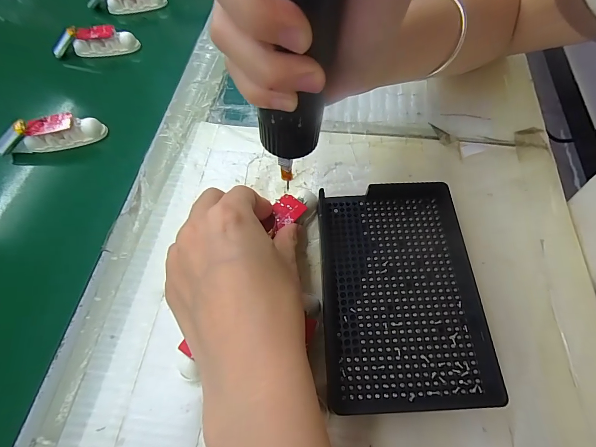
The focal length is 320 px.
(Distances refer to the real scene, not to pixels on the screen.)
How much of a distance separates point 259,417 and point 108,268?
167 millimetres

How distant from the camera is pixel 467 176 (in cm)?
24.8

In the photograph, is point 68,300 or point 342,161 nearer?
point 342,161

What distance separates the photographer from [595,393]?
17.5 centimetres

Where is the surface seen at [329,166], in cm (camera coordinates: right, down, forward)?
(2.7, -4.7, 26.3)

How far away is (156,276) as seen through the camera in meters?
0.224

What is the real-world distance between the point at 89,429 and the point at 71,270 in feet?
1.112

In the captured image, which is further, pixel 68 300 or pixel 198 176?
pixel 68 300

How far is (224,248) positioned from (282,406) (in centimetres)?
6.9

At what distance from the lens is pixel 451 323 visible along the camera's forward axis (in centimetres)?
18.4

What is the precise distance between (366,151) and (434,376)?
0.176 m

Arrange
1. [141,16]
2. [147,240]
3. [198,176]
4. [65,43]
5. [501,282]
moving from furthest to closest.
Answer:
[141,16]
[65,43]
[198,176]
[147,240]
[501,282]

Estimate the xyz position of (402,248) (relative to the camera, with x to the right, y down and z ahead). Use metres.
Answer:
(0.070, 0.016, 0.209)

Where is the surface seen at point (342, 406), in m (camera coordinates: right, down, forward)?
(0.024, 0.097, 0.167)

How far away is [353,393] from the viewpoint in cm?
17.1

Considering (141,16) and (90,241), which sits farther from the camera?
(90,241)

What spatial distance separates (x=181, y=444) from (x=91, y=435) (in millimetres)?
50

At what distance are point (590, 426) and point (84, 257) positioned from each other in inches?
21.73

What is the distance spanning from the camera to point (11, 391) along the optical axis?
377 millimetres

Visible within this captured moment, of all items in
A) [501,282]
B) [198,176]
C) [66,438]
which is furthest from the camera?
[198,176]

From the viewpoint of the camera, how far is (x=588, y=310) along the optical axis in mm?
200

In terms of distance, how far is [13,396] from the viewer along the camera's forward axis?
373 millimetres

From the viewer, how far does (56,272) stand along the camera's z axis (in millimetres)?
450
